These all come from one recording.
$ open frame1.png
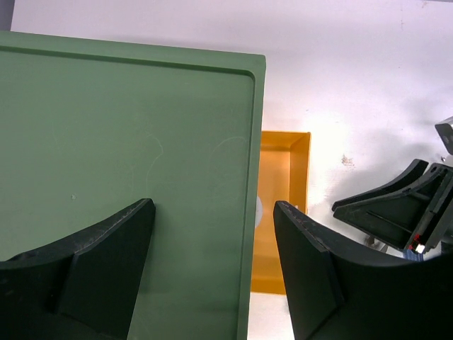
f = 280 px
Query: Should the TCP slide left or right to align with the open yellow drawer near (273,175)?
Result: Hmm, right.
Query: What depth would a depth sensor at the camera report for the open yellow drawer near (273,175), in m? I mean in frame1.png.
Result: About 0.373 meters.
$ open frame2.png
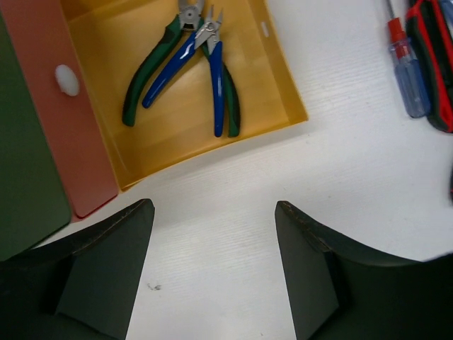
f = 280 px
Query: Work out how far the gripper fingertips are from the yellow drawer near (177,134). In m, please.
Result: Around 0.173 meters to the yellow drawer near (177,134).
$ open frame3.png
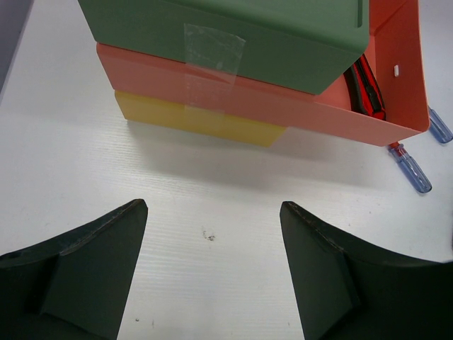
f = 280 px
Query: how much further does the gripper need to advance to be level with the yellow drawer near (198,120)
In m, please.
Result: 0.180 meters more.
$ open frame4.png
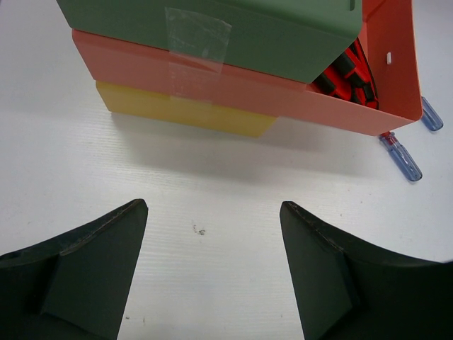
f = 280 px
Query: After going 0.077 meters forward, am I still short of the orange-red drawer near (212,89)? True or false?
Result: True
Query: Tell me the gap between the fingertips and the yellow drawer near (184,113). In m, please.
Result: Distance is 0.201 meters.
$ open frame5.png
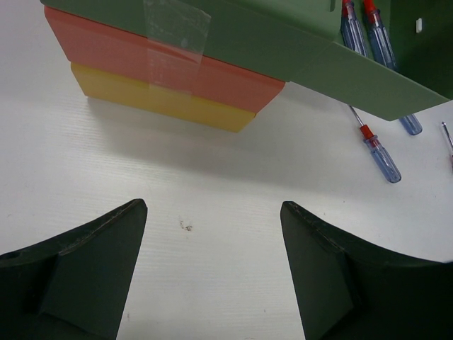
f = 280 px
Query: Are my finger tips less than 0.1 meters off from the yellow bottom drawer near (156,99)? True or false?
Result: False
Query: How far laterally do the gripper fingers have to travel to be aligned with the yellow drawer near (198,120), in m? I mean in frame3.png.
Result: Just about 0.026 meters left.
